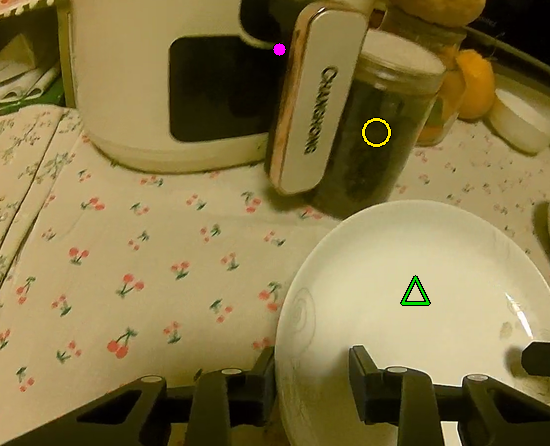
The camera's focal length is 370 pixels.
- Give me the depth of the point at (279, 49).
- 0.203 m
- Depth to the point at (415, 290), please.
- 0.188 m
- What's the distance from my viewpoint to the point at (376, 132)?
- 0.204 m
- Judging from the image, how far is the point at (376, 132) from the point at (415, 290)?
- 0.093 m
